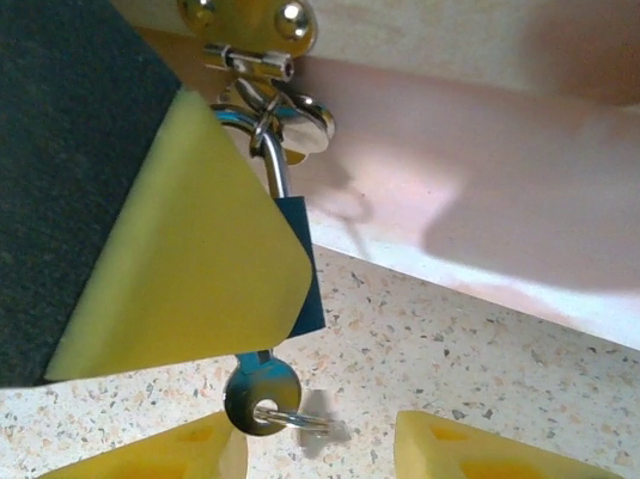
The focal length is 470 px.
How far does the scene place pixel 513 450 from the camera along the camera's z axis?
2.81 inches

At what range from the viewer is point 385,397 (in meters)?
0.166

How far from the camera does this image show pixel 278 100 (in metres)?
0.082

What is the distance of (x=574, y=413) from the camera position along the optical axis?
0.151 metres

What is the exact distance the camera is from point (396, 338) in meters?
0.170

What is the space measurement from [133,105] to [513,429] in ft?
0.508

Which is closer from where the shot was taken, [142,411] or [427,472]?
[427,472]

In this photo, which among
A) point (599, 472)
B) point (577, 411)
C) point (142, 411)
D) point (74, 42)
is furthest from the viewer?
point (142, 411)

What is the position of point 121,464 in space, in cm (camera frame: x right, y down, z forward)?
(-3.0, 3.4, 6.9)

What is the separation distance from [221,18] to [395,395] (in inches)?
5.41

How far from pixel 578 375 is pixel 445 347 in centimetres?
4.3

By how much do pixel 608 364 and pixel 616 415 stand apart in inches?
0.62

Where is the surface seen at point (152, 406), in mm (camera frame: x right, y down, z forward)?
(-68, 68, 185)

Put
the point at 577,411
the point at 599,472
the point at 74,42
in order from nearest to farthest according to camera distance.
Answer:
the point at 74,42
the point at 599,472
the point at 577,411

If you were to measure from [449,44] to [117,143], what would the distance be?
0.043m

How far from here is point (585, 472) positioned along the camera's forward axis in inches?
2.56

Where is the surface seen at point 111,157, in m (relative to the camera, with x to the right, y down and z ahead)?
(-0.021, -0.008, 0.048)

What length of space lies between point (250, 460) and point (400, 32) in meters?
0.158

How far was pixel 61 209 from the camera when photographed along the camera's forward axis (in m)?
0.045

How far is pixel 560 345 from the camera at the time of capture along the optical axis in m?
0.157

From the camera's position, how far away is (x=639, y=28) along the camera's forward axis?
5.1 cm

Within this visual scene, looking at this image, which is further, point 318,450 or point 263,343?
point 318,450

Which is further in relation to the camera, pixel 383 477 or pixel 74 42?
pixel 383 477
